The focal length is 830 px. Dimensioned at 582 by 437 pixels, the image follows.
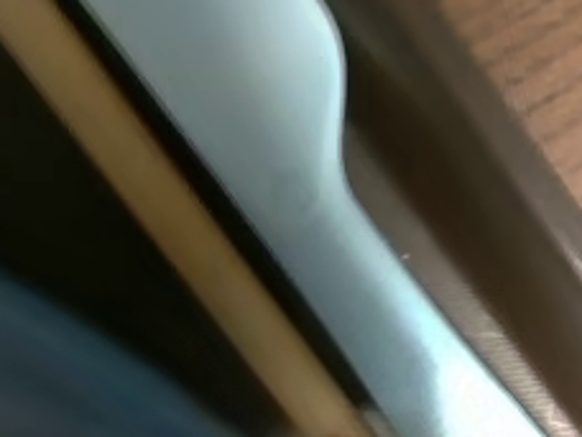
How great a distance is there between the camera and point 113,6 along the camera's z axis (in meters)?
0.100

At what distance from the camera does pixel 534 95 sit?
11.2cm

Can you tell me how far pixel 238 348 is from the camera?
0.109m

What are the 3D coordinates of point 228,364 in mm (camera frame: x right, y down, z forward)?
(-8, 19, 111)

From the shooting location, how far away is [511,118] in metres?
0.112

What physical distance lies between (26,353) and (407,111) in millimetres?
58

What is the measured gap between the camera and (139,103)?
0.102 m

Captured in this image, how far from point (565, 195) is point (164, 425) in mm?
64

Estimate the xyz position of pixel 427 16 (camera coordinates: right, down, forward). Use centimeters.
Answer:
(1.8, -2.6, 10.8)

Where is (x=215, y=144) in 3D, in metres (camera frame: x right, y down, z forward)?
(-0.009, -0.009, 0.103)

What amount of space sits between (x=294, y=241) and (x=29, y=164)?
0.113ft

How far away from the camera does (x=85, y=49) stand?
100 millimetres

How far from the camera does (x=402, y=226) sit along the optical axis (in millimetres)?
109

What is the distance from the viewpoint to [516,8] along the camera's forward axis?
0.361ft

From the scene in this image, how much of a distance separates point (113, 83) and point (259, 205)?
0.075ft

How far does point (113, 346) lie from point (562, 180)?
0.065m

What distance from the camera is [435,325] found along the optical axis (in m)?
0.109

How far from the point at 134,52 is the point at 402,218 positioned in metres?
0.039
